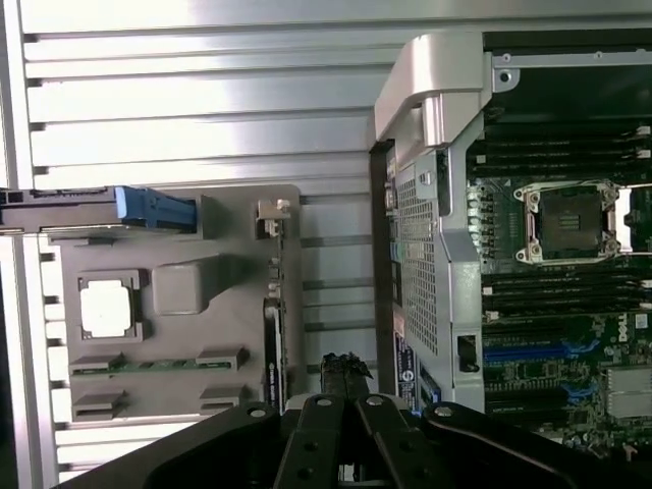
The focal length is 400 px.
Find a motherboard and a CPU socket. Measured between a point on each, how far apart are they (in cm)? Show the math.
Motherboard: at (560, 193), depth ≈ 36.0 cm
CPU socket: at (568, 214), depth ≈ 36.1 cm
Gap in the image plane ≈ 2.1 cm
Depth gap = 36.1 - 36.0 = 0.1 cm
Distance = sqrt(gap in the image plane^2 + depth gap^2) = sqrt(2.1^2 + 0.1^2) = 2.1 cm
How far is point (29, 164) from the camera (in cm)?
36.6
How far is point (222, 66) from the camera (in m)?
0.368
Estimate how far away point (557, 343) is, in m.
0.365
